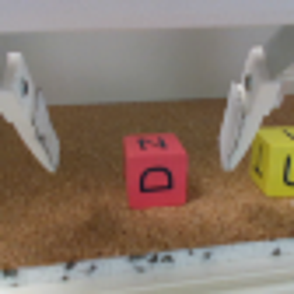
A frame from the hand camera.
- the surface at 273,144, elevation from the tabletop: 0.035 m
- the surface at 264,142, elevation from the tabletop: 0.033 m
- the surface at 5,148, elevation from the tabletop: 0.000 m
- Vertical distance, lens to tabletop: 0.111 m
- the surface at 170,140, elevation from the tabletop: 0.033 m
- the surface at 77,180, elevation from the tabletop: 0.000 m
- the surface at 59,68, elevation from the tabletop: 0.042 m
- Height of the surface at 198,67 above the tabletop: 0.039 m
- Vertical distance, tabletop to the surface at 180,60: 0.048 m
